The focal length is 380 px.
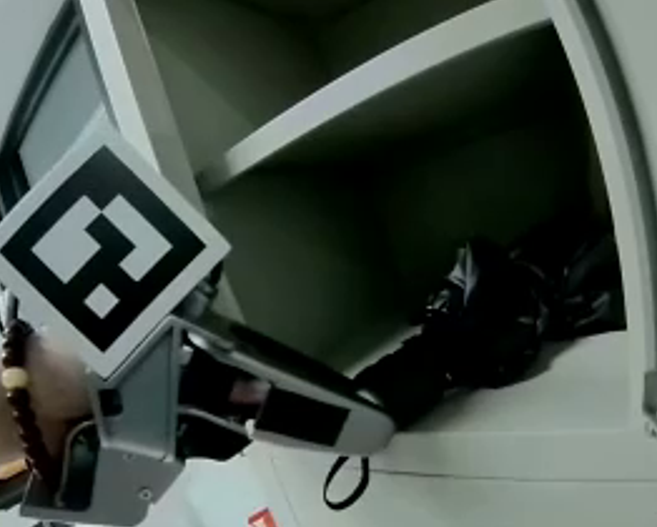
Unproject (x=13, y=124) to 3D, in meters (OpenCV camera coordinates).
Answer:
(-2.026, -1.041, 2.035)

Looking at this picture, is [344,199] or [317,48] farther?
[317,48]

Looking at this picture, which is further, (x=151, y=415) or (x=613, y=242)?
(x=613, y=242)

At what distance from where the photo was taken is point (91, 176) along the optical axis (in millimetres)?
114

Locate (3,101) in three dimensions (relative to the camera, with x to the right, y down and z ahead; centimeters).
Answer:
(-194.3, -112.3, 185.3)

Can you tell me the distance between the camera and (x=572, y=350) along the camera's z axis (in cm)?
24.0

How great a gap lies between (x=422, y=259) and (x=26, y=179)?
2885 millimetres

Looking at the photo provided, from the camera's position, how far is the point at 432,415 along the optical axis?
0.706 ft

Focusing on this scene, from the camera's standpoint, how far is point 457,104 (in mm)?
336

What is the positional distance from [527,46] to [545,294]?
15.8 cm

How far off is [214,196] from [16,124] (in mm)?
2735

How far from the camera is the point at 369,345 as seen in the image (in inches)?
15.98

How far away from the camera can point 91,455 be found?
0.424 ft

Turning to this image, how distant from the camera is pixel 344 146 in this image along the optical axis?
37.2 centimetres

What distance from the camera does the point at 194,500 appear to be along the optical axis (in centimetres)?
127.3

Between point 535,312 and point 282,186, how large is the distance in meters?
0.278

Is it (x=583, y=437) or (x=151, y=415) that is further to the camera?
(x=583, y=437)
